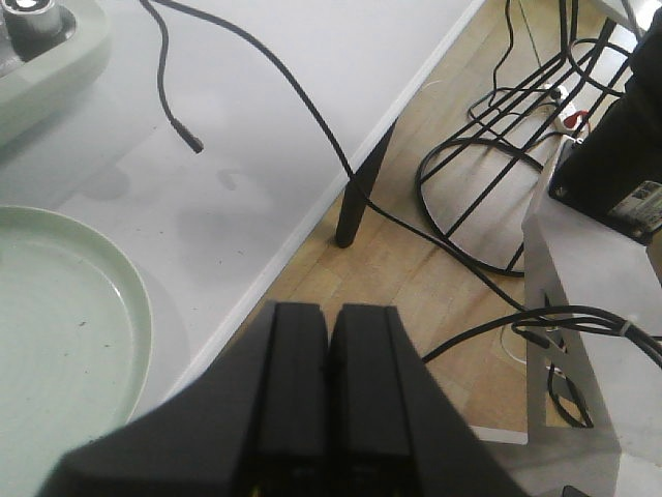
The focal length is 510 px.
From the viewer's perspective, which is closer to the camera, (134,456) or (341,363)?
(134,456)

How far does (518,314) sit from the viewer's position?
0.42 metres

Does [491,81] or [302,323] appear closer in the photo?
[302,323]

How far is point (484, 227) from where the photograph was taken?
1420 mm

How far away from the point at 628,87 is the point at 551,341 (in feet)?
0.71

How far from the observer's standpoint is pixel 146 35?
44.7 cm

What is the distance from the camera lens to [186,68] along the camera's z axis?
17.18 inches

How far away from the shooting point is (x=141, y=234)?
0.34 meters

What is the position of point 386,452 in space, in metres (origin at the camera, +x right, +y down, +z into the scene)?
(0.007, 0.030, 0.067)

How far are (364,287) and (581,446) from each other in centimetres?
87.8

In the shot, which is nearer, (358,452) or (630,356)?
(358,452)

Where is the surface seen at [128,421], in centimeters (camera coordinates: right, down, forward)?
(-10.7, 10.3, 26.9)

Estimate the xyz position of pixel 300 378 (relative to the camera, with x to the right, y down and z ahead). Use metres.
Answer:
(-0.005, 0.026, 0.086)

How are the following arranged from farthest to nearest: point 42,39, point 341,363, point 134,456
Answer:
point 42,39 > point 341,363 > point 134,456

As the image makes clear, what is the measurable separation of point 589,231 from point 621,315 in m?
0.07

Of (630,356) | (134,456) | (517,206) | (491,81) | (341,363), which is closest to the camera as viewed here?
(134,456)

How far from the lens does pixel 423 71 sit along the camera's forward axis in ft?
1.65

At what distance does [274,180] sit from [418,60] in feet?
0.72

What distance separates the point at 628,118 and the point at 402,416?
367 mm

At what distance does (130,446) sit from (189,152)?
13.70 inches

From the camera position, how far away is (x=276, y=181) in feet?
1.29

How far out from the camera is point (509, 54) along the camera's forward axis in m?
1.90

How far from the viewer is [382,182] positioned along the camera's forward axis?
4.719 feet
